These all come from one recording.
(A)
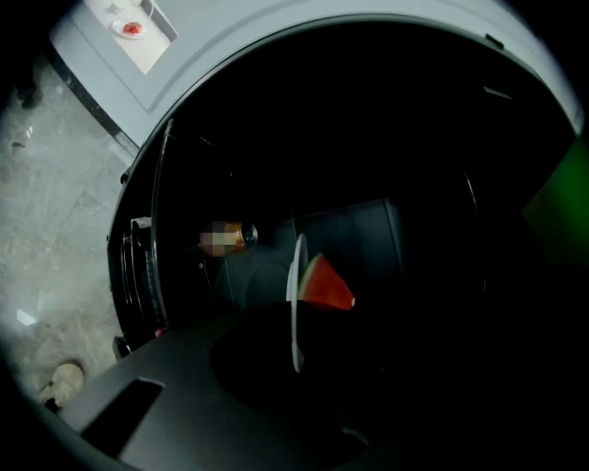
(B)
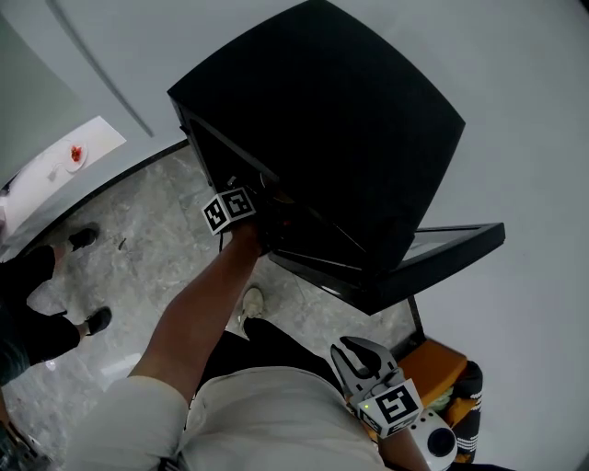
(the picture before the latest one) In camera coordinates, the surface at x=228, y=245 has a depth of 277 mm.
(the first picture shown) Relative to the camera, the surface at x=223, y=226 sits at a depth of 279 mm.
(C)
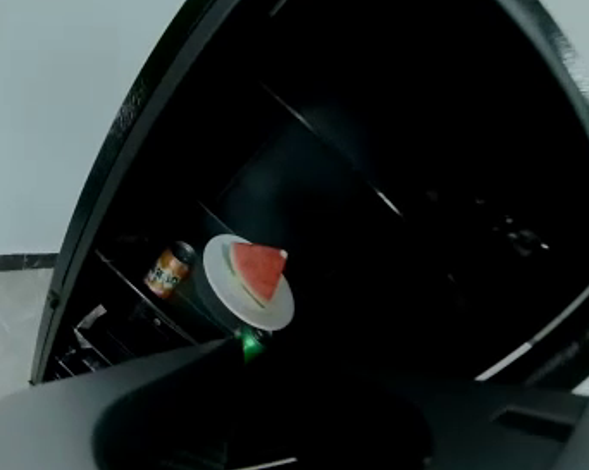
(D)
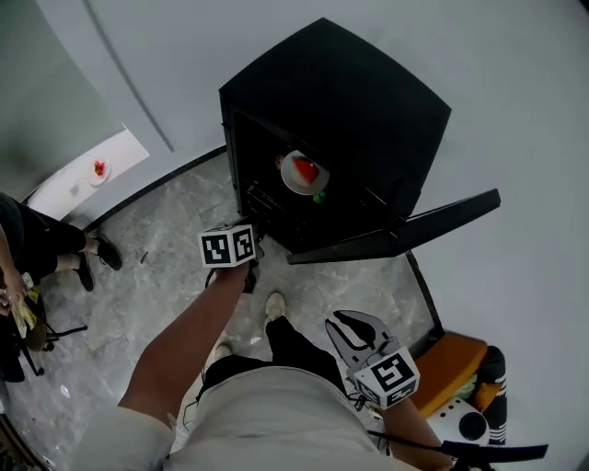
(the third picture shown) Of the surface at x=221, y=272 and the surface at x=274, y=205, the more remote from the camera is the surface at x=274, y=205.
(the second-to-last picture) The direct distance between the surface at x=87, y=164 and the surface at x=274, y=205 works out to 530 mm.
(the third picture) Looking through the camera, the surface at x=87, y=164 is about 534 mm away.
